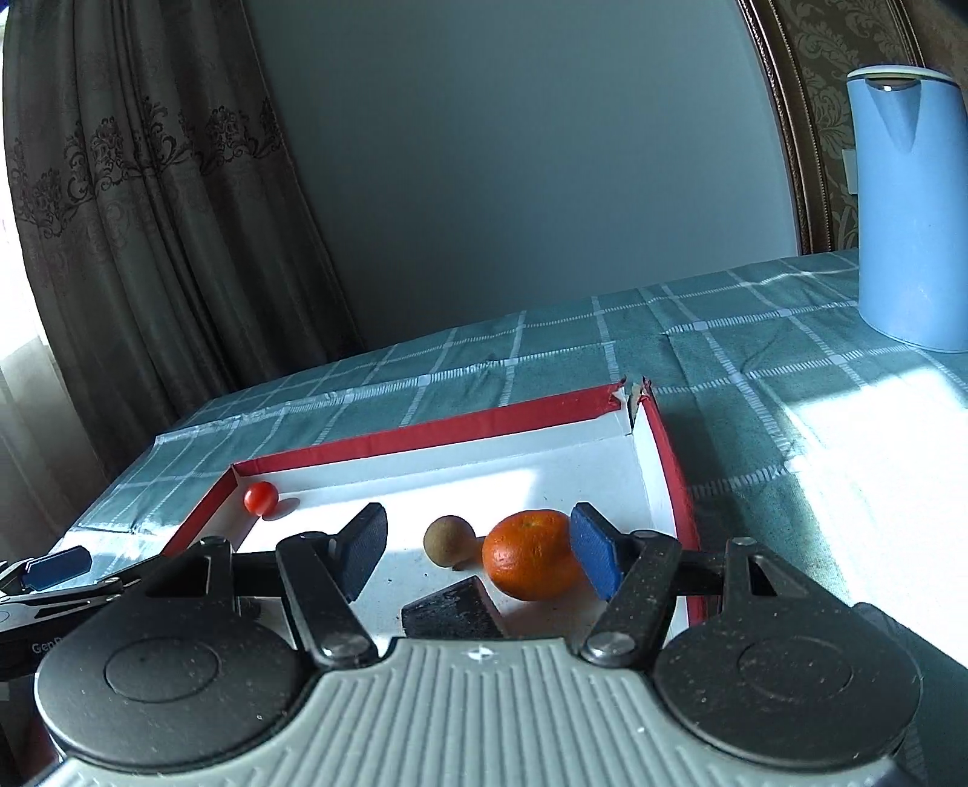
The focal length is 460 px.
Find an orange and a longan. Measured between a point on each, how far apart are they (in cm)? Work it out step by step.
Orange: pixel (532, 554), depth ≈ 17.5 cm
Longan: pixel (449, 540), depth ≈ 21.5 cm
Difference across the image ≈ 3.6 cm
Depth difference = 21.5 - 17.5 = 4.0 cm
Total distance = √(difference across the image² + depth difference²) = √(3.6² + 4.0²) = 5.4 cm
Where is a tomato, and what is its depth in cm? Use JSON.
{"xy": [260, 496], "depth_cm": 30.8}
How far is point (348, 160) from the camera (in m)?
1.073
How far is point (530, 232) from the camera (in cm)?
101.3
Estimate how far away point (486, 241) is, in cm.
106.7
